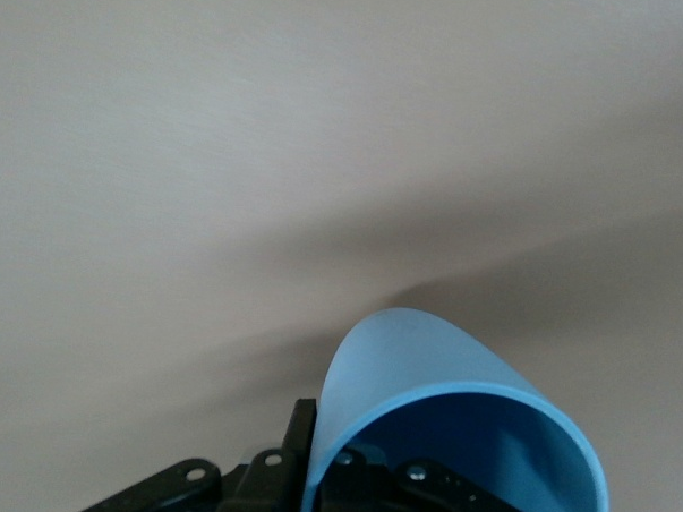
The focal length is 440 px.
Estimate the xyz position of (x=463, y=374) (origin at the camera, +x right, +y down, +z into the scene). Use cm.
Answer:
(3.4, 3.3, 12.0)

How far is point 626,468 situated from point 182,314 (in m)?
0.321

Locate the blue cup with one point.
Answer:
(434, 395)

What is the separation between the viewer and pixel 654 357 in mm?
288

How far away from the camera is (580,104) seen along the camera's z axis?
0.254 meters

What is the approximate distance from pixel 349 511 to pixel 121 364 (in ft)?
0.742

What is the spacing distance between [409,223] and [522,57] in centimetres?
11.3

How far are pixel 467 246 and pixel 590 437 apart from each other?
0.165m

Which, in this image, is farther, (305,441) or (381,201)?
(381,201)

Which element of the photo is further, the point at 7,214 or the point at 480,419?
the point at 7,214

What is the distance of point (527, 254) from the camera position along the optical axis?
26.9cm

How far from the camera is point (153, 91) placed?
0.239 meters

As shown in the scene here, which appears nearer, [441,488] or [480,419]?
[441,488]

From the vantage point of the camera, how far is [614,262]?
0.898ft

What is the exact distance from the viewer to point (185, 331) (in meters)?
0.267

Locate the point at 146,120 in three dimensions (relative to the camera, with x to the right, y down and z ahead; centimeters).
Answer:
(-10.7, -7.4, 24.2)

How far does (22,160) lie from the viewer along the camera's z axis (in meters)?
0.242

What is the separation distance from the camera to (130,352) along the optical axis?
26.8 centimetres
